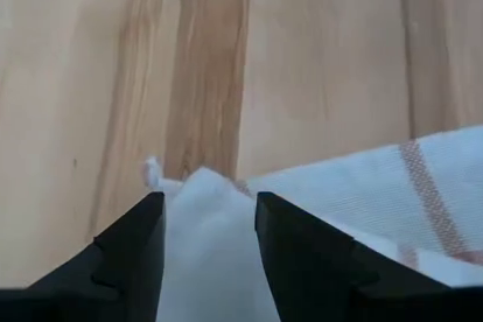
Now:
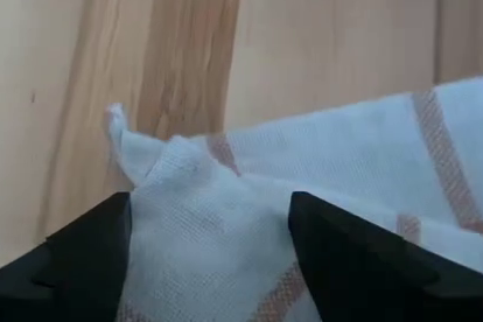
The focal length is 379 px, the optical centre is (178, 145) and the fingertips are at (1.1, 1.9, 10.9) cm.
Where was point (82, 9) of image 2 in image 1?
[113, 87]
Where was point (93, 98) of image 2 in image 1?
[126, 162]
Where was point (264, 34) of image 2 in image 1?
[266, 101]
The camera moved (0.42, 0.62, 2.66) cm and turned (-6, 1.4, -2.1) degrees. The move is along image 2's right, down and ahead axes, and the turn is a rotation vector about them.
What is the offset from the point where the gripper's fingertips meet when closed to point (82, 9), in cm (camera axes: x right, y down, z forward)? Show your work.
In image 1: (113, 87)
Lens distortion: small
Corrected for the turn = (113, 87) rotated by (6, -1.4, 2.1) degrees = (105, 43)
Disparity in y = 43 − 9 = 34 px
Pixels from centre = 43 − 145 = -102 px
Depth = (focal length × move down − pixels from centre × move ahead) / disparity = (379 × 0.62 − (-102) × 2.66) / 34 = (234.98 − (-271.32)) / 34 = 506.3 / 34 = 14.9 cm
Right of the camera = (x − centre x) × depth / focal length = (82 − 178) × 14.9 / 379 = -3.8 cm
Down from the camera = (y − centre y) × depth / focal length = (9 − 145) × 14.9 / 379 = -5.3 cm
From the fingertips = (right, down, depth) − fingertips = (-3.8, -5.3, 14.9) − (1.1, 1.9, 10.9) = (-4.9, -7.2, 4.0) cm
Would closing now pinch that exact spot? no
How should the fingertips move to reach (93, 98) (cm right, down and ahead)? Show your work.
In image 1: (126, 162)
Lens distortion: small
Corrected for the turn = (126, 162) rotated by (6, -1.4, 2.1) degrees = (117, 120)
Disparity in x = 117 − 93 = 24 px
Pixels from centre = 117 − 178 = -61 px
Depth = (focal length × move right − pixels from centre × move ahead) / disparity = (379 × 0.42 − (-61) × 2.66) / 24 = (159.18 − (-162.26)) / 24 = 321.44 / 24 = 13.4 cm
Right of the camera = (x − centre x) × depth / focal length = (93 − 178) × 13.4 / 379 = -3.0 cm
Down from the camera = (y − centre y) × depth / focal length = (98 − 145) × 13.4 / 379 = -1.7 cm
From the fingertips = (right, down, depth) − fingertips = (-3.0, -1.7, 13.4) − (1.1, 1.9, 10.9) = (-4.1, -3.6, 2.5) cm
Would closing now pinch that exact spot? no
